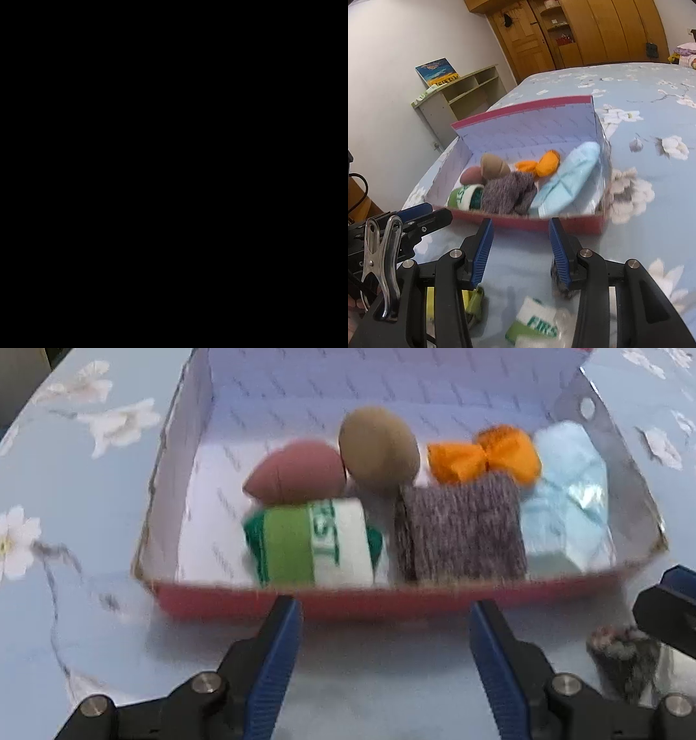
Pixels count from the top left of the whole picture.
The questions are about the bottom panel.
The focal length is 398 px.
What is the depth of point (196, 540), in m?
0.197
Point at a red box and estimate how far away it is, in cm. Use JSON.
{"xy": [399, 604], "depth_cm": 16.7}
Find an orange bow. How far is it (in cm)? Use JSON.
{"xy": [483, 457], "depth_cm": 23.7}
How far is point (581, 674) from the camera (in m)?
0.185
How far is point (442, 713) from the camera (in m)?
0.166
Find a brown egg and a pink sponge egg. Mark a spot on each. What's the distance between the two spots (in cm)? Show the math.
Brown egg: pixel (378, 448), depth ≈ 20.1 cm
Pink sponge egg: pixel (295, 476), depth ≈ 19.4 cm
Offset in the image plane ≈ 4.3 cm
Depth offset = 20.1 - 19.4 = 0.7 cm
Total distance = √(offset in the image plane² + depth offset²) = √(4.3² + 0.7²) = 4.4 cm
